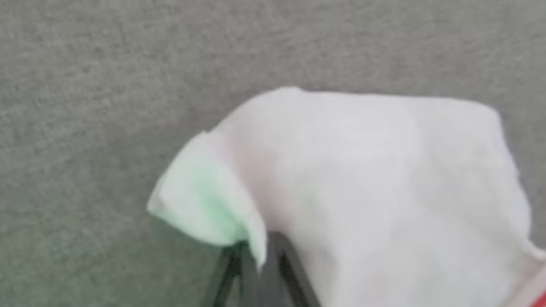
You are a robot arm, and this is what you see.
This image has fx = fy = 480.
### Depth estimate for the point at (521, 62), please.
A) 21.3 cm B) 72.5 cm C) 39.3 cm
A) 21.3 cm

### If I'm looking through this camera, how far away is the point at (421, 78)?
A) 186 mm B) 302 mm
A) 186 mm

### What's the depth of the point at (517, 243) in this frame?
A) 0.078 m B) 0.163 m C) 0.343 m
B) 0.163 m

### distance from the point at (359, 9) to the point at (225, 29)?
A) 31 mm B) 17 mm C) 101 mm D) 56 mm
D) 56 mm

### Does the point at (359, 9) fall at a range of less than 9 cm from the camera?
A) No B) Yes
A) No

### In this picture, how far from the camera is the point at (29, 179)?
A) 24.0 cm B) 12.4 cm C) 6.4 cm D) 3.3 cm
B) 12.4 cm

